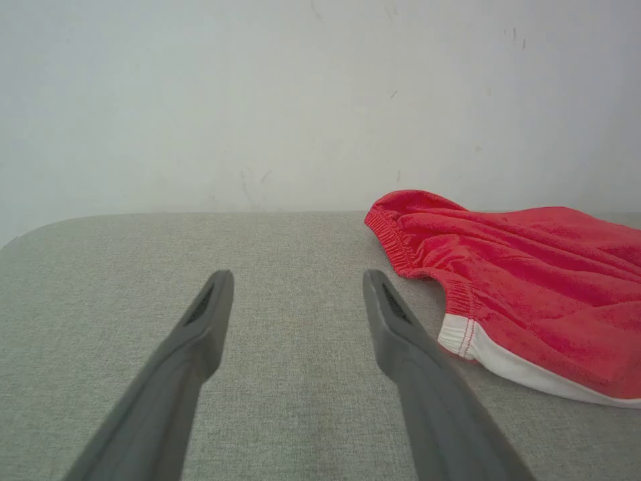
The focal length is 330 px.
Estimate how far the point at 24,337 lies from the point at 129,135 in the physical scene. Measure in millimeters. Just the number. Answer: 371
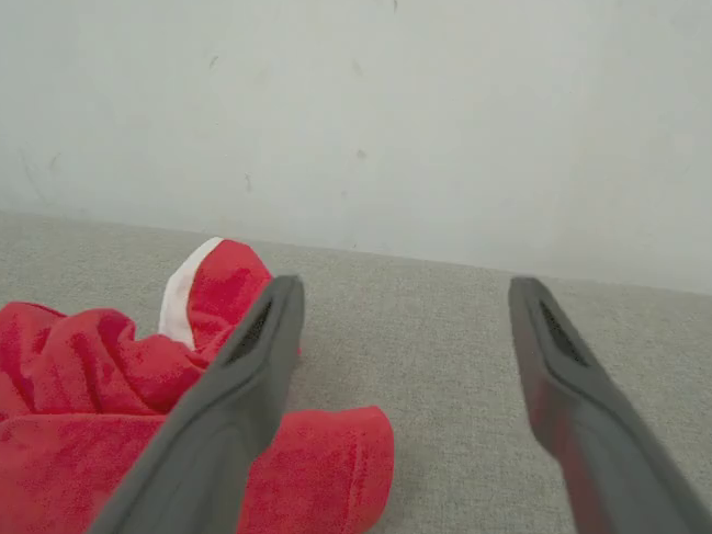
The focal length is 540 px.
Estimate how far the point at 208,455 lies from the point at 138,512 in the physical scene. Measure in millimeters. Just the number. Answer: 11
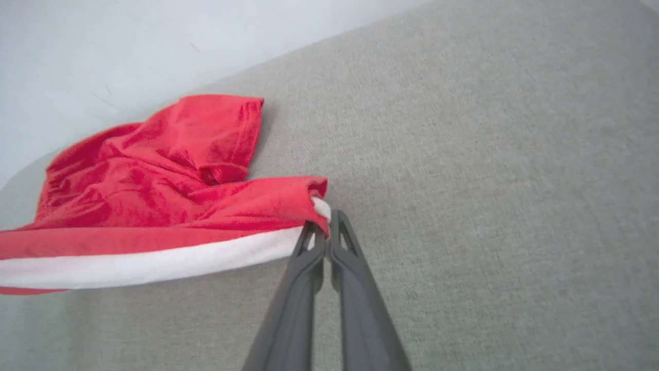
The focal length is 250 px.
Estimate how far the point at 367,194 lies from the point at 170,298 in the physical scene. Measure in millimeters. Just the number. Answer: 183
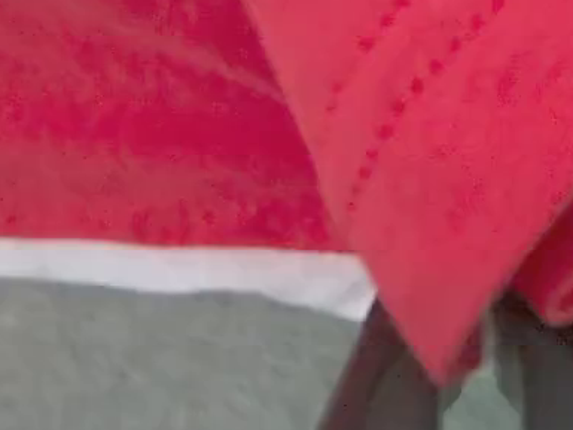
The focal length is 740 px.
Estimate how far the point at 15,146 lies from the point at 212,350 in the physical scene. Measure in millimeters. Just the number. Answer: 43
